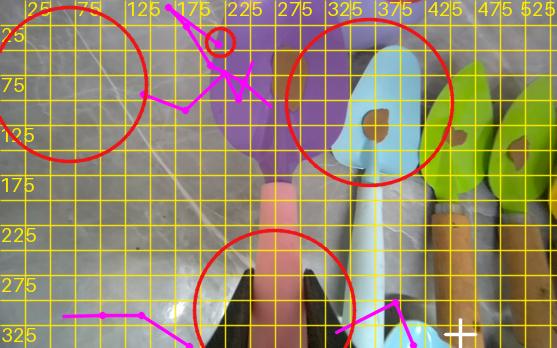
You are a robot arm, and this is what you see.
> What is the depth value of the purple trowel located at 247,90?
4.0 inches
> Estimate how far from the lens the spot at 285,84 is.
4.2 inches
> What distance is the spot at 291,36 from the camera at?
4.1 inches
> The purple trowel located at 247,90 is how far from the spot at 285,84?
0.8 inches
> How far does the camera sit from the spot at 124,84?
5.7 inches
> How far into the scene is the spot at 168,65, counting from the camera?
5.8 inches
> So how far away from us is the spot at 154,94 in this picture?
5.7 inches
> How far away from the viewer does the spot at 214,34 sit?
6.1 inches
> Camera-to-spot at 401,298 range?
6.0 inches
